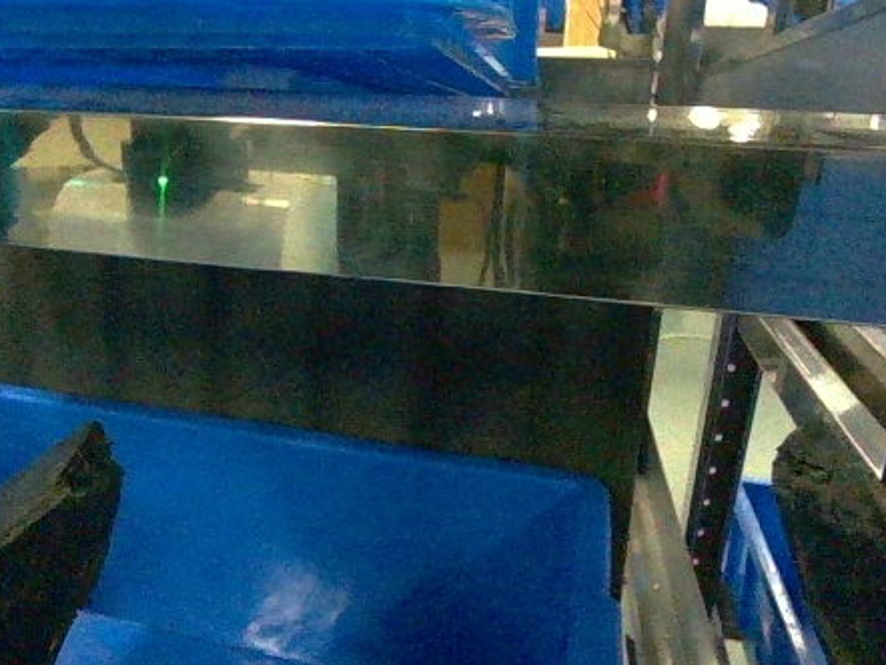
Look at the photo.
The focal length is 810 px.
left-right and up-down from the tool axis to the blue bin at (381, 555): 1 cm left / 33 cm down.
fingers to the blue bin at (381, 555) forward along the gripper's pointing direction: 27 cm.
